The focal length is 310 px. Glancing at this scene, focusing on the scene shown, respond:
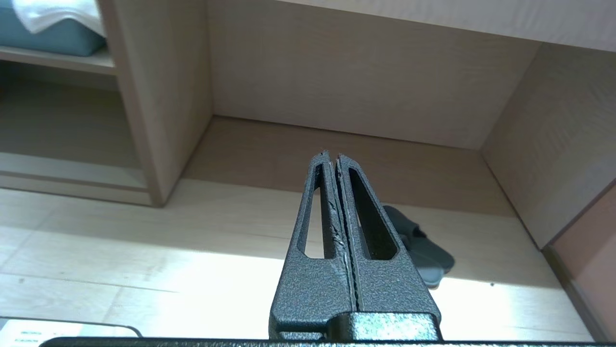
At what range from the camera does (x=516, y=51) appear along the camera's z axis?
108.1cm

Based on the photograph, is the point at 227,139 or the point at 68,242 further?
the point at 227,139

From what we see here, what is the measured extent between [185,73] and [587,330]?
1.312m

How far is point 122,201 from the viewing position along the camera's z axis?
2.988ft

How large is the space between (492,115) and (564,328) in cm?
77.4

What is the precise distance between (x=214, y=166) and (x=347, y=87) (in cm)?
57.6

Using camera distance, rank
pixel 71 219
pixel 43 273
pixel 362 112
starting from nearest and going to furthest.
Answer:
pixel 43 273
pixel 71 219
pixel 362 112

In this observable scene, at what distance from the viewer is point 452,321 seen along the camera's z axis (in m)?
0.771

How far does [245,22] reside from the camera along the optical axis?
1.066 meters

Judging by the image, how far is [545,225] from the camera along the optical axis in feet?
3.137

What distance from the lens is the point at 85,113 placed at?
1.085 meters

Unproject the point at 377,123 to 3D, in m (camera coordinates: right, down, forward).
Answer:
(0.276, -0.209, 1.283)

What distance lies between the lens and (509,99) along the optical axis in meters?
1.187

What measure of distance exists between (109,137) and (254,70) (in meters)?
0.549

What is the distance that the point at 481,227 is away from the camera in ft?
3.342

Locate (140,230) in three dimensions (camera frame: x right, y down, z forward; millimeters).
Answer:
(-472, 154, 853)

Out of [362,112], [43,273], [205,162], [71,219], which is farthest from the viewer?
[362,112]

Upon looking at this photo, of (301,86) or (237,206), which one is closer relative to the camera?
(237,206)

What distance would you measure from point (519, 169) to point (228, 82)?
1.118 m

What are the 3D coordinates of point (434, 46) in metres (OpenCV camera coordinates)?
(0.434, -0.448, 1.085)

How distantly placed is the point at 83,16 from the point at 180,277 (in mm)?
608

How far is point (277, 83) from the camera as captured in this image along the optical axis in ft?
3.921

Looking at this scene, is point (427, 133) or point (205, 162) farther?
point (427, 133)
